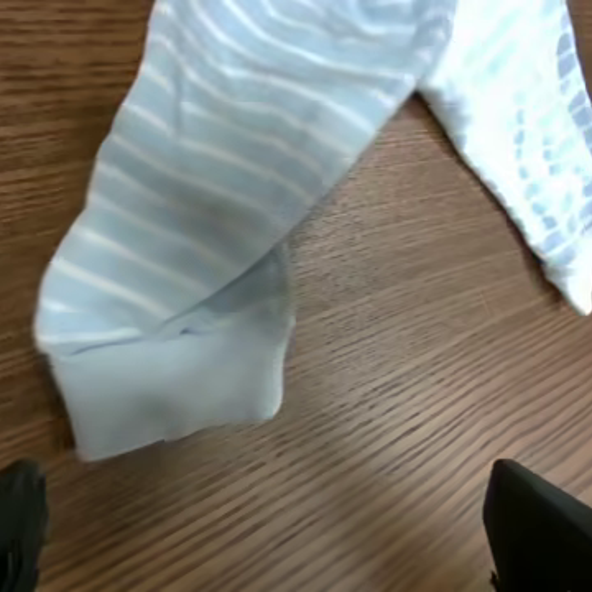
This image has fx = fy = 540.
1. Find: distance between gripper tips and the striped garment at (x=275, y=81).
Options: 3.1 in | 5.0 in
5.0 in
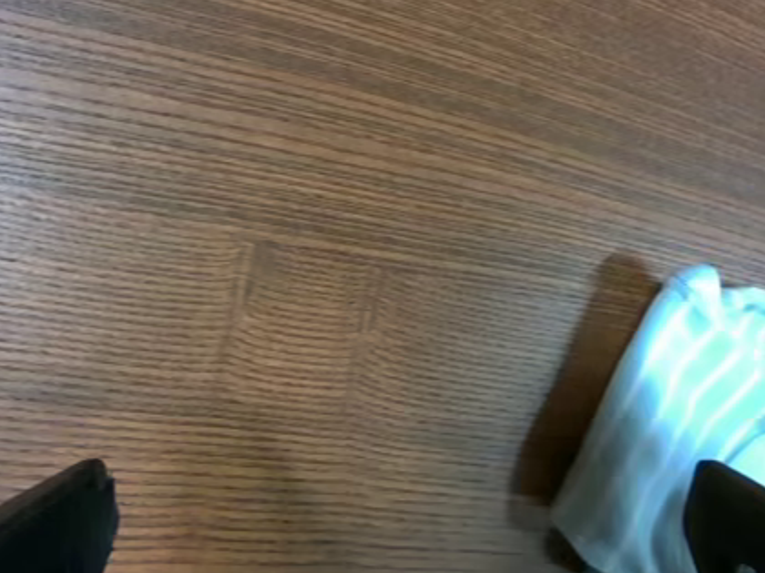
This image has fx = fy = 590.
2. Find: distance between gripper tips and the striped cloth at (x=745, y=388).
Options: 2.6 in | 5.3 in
5.3 in
